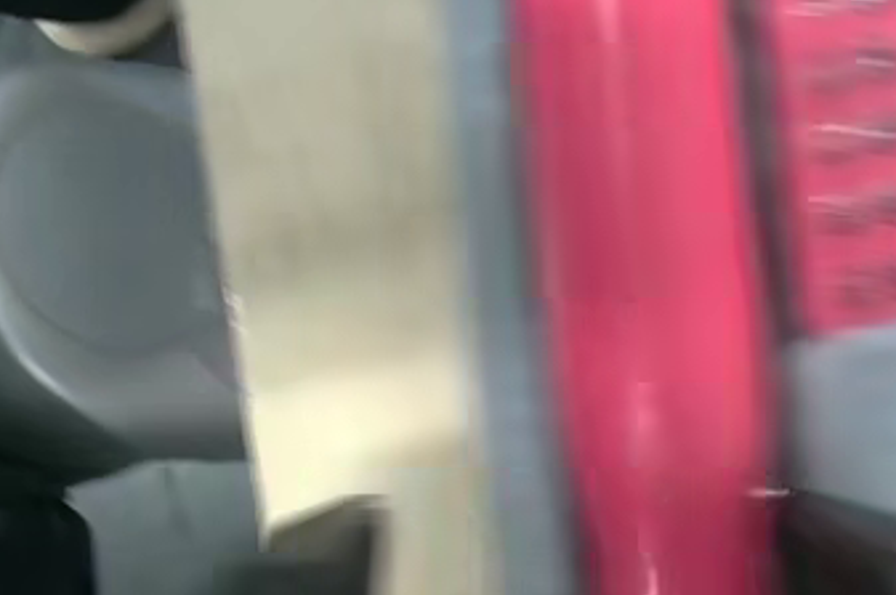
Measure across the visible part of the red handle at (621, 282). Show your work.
Actual size ≈ 2.2 cm
Endpoints: (541, 291), (755, 267)
Size in the image = √((755 − 541)² + (291 − 267)²) = 215 px
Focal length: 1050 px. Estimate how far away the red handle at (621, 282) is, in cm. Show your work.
Depth = focal length × actual size / size in the image = 1050 × 2.2 / 215 = 10.7 cm
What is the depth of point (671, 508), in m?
0.102
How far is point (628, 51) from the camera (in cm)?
10.5
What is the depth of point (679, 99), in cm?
10.5
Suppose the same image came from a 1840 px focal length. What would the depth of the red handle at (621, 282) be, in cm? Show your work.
Depth = focal length × actual size / size in the image = 1840 × 2.2 / 215 = 18.8 cm
